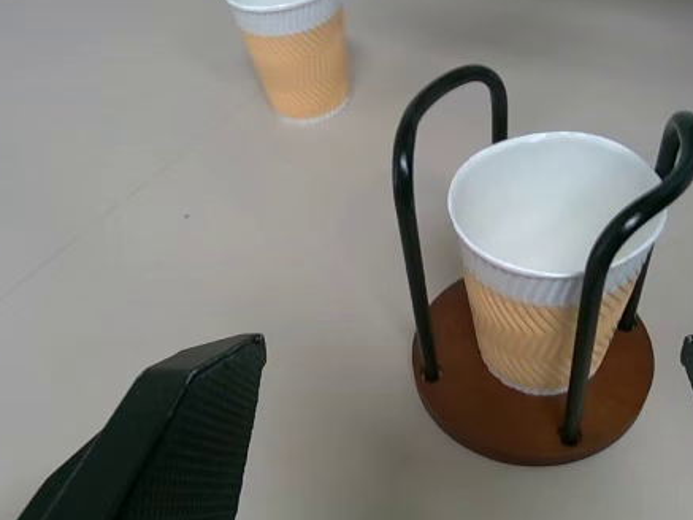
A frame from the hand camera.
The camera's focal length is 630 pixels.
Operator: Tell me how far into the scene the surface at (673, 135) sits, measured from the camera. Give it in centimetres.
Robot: Around 17.9 cm.
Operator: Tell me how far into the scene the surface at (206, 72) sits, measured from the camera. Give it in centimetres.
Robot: Around 50.1 cm.
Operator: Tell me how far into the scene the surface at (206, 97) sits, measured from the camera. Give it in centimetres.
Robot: Around 47.4 cm.
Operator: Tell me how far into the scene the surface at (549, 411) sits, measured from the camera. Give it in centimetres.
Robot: Around 24.0 cm.
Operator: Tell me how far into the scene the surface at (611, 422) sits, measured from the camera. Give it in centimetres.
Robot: Around 23.1 cm.
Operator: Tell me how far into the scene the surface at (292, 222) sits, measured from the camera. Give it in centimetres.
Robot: Around 36.2 cm.
